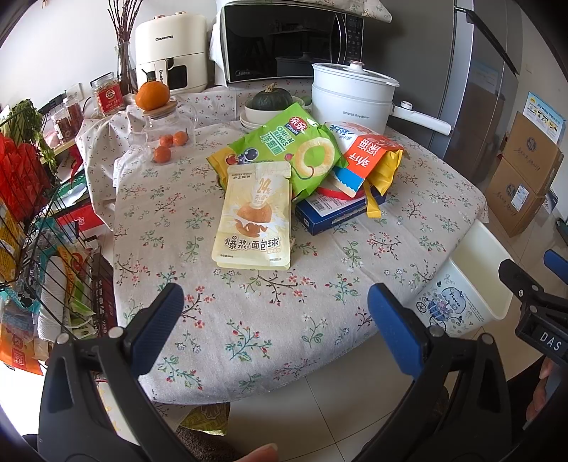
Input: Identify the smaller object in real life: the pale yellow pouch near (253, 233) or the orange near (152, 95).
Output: orange
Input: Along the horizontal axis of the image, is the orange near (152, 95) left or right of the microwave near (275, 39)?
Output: left
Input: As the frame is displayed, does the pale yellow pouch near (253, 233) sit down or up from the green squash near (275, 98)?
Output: down
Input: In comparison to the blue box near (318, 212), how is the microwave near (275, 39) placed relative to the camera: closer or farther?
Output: farther
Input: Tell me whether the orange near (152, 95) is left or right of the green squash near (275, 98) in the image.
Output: left
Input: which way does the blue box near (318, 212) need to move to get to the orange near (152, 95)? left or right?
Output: left
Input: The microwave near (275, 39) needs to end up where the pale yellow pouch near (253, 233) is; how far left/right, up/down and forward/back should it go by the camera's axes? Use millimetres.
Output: left: 28; down: 520; back: 172
